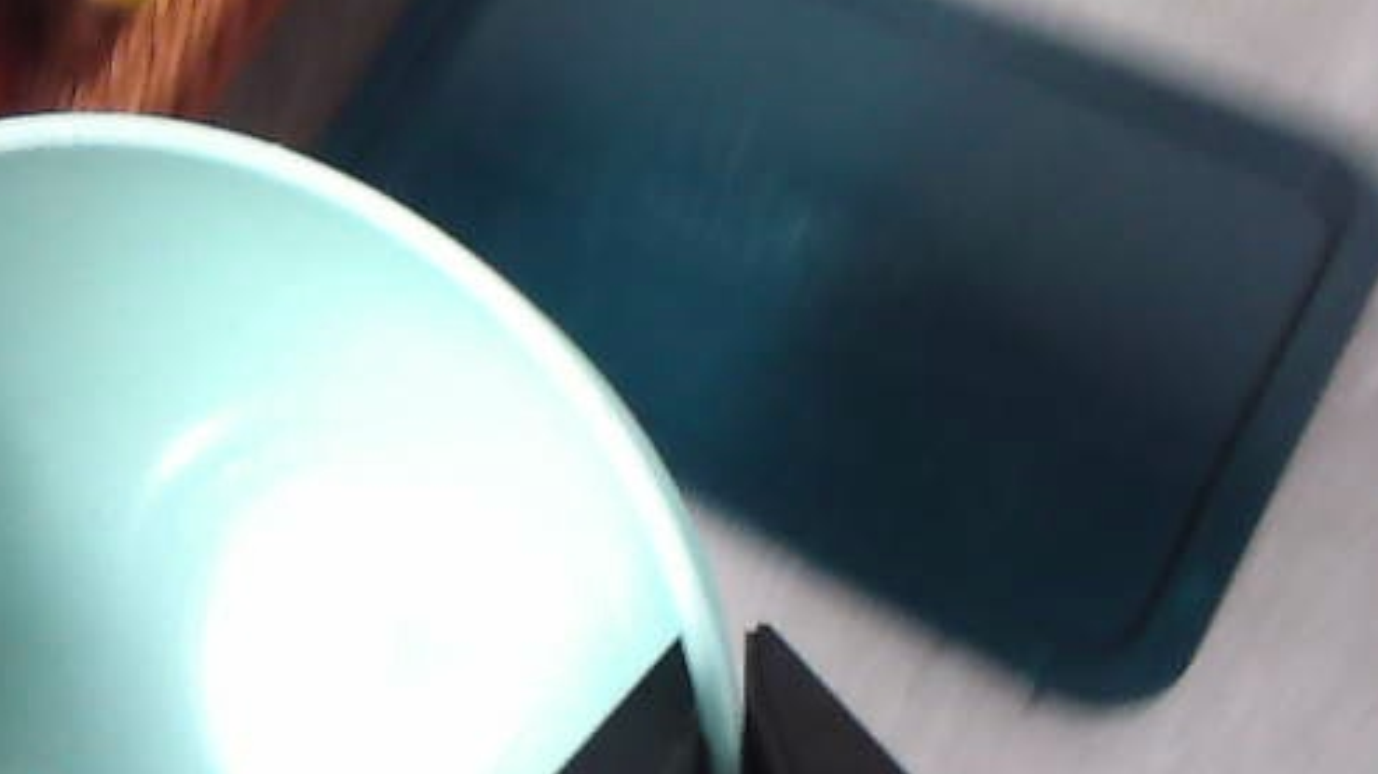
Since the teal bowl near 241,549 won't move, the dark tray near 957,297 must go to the left in the image to meet it.
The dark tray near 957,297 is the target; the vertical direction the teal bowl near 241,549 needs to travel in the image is up.
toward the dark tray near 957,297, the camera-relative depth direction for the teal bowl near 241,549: farther
